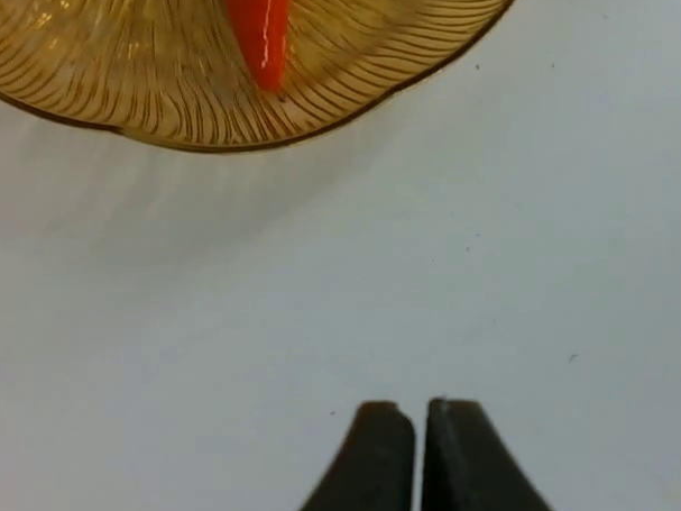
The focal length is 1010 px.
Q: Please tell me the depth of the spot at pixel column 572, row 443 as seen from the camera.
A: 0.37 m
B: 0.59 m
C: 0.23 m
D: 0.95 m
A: A
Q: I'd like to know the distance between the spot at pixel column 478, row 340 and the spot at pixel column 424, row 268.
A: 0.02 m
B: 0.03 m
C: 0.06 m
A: B
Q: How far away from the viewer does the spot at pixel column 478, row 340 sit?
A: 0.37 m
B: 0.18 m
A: A
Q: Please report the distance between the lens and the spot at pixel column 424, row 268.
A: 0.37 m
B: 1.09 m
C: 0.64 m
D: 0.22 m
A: A
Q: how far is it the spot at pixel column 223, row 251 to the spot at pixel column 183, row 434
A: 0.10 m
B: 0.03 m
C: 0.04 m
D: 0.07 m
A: D
